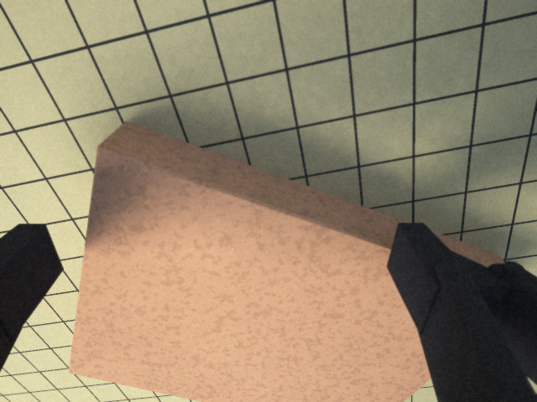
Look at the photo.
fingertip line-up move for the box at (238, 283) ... Right 3 millimetres, down 21 millimetres.
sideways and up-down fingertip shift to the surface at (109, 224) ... Left 38 millimetres, up 5 millimetres.
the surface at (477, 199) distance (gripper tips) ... 98 millimetres.
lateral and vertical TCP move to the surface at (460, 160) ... Right 84 millimetres, up 19 millimetres.
